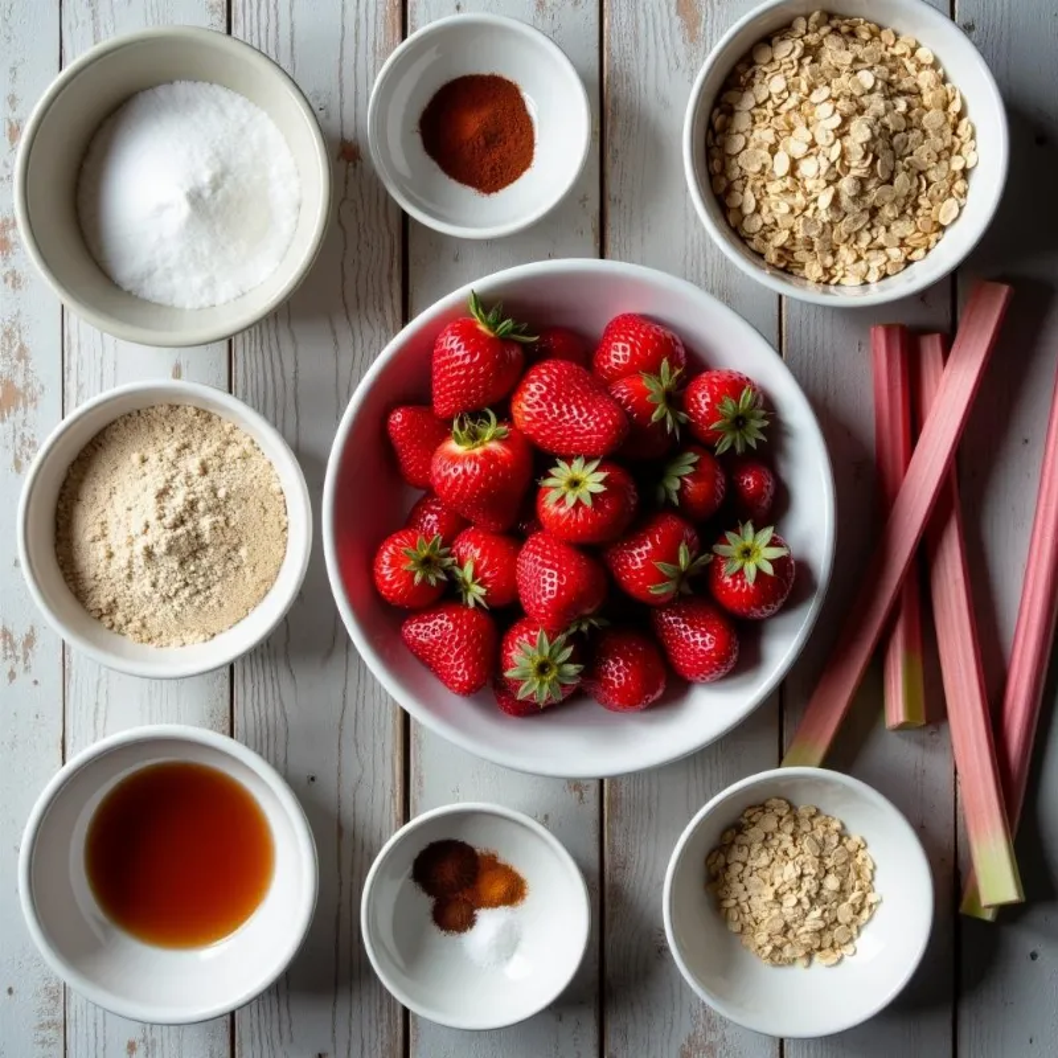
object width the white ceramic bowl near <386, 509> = 21 cm
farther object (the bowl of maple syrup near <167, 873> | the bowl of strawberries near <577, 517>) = the bowl of maple syrup
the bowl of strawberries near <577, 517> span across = 20 cm
